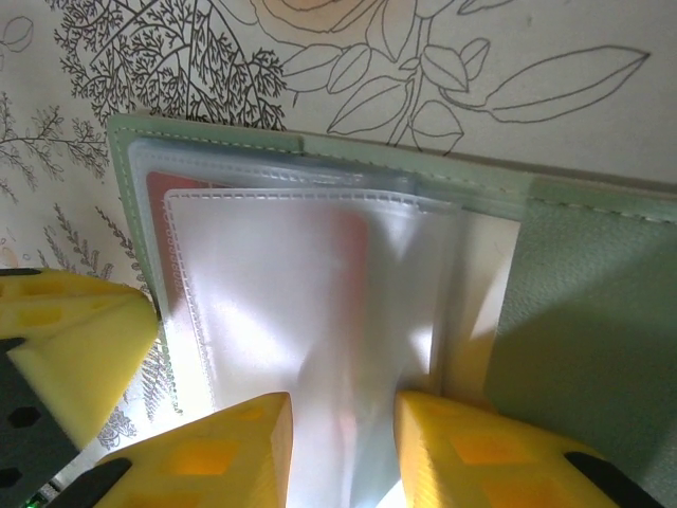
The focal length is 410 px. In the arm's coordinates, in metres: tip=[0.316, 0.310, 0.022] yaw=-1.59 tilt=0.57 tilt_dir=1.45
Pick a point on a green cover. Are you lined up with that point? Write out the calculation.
Green cover: pixel (584, 364)
Where the gripper would land: (348, 409)
Error right in the image ≈ 0.043 m
Error up in the image ≈ 0.026 m
Image right, in the arm's axes = (cos(yaw), sin(yaw)) = (cos(-1.59), sin(-1.59)) = (-0.019, -1.000)
Image up, in the arm's axes = (-sin(yaw), cos(yaw)) = (1.000, -0.019)
Move = error right * image right + error up * image up = 0.043 * (-0.019, -1.000) + 0.026 * (1.000, -0.019) = (0.025, -0.043) m
Goal = tip + move = (0.316, 0.310) + (0.025, -0.043) = (0.341, 0.267) m
Distance to move = sqrt(0.025^2 + (-0.043)^2) = 0.050 m
Lined up (within 0.02 m)? 0.050 >= 0.02, so no
